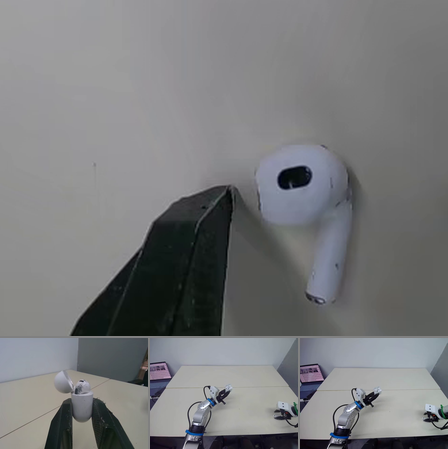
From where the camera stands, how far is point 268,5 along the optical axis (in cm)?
9.9

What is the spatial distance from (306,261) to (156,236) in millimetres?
36

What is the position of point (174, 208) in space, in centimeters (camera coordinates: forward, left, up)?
(8.8, 0.8, -0.6)

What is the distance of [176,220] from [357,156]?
3.8 cm

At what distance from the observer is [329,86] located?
98 mm

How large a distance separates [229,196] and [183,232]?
0.021 metres

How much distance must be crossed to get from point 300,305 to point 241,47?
2.01 inches

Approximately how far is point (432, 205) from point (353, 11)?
40 millimetres

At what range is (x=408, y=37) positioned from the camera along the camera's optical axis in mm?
94

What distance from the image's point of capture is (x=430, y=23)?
0.306 feet

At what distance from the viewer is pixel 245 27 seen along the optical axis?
10.0 centimetres

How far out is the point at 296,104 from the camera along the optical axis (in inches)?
3.93

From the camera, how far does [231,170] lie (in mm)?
104

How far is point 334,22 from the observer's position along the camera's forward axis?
0.317ft

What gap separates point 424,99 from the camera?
0.095 metres

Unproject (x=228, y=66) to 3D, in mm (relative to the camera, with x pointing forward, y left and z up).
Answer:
(102, -1, 19)

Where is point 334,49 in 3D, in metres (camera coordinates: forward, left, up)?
(0.097, -0.021, 0.022)

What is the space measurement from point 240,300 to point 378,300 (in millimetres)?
27
